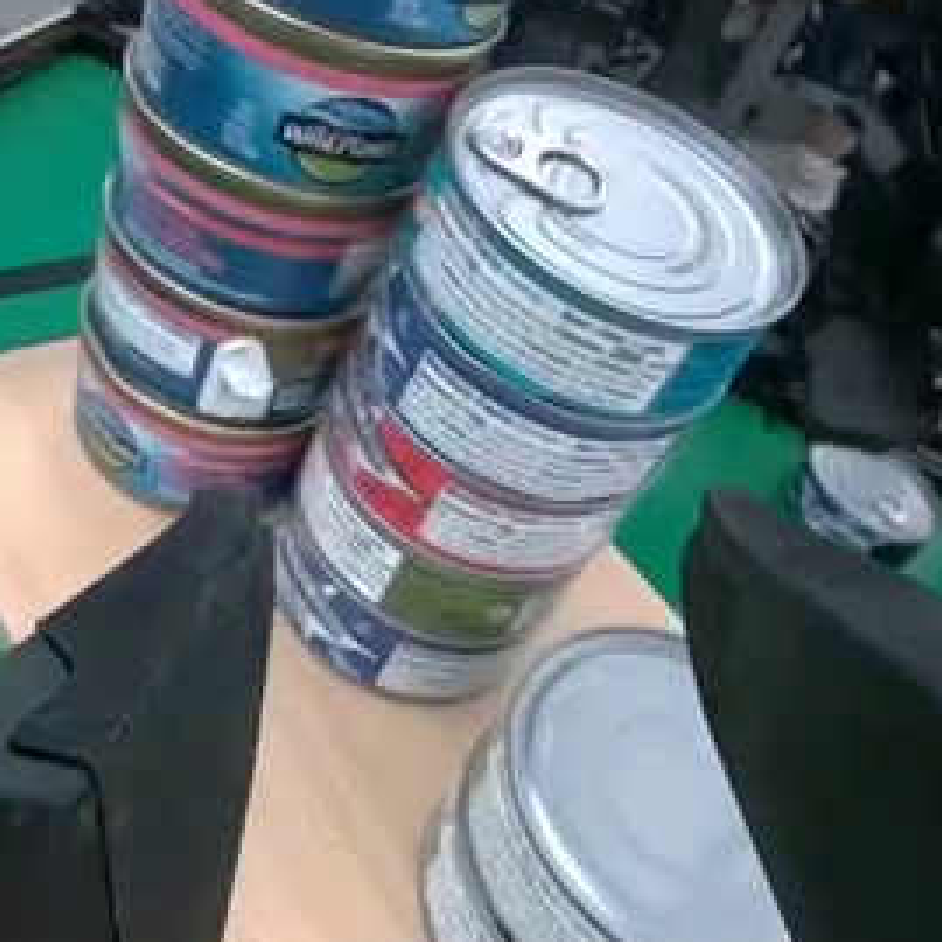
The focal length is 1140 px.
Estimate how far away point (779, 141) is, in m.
2.644
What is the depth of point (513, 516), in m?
0.267
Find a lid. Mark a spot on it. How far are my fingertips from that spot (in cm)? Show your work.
Where the fingertips would meet: at (473, 545), depth ≈ 11.0 cm
Lid: at (604, 180), depth ≈ 25.3 cm
Ahead = object depth - fingertip depth = 25.3 - 11.0 = 14.3 cm
Right of the fingertips ≈ 4.2 cm
Down from the fingertips ≈ -5.6 cm
Distance = √(ahead² + right² + down²) = √(14.3² + 4.2² + (-5.6)²) = 15.9 cm
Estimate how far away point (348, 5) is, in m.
0.237
